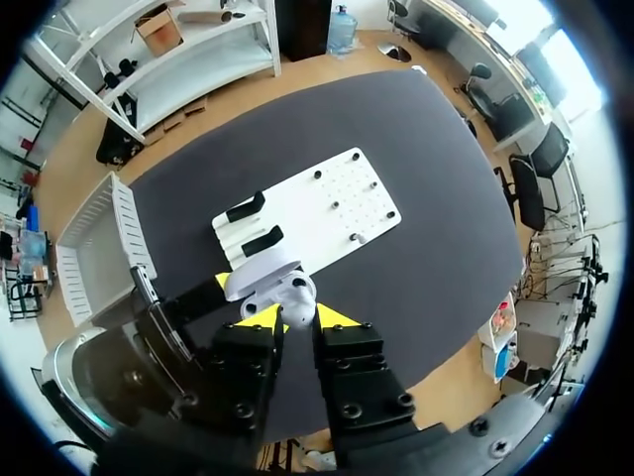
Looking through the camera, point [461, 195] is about 36.1 centimeters away.
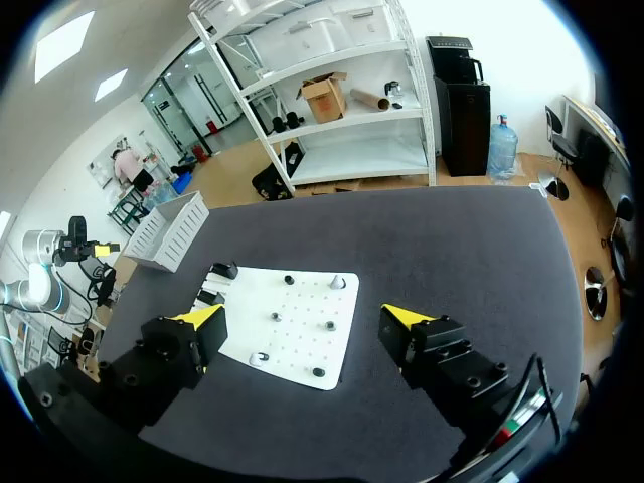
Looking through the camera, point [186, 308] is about 37.1 centimeters away.
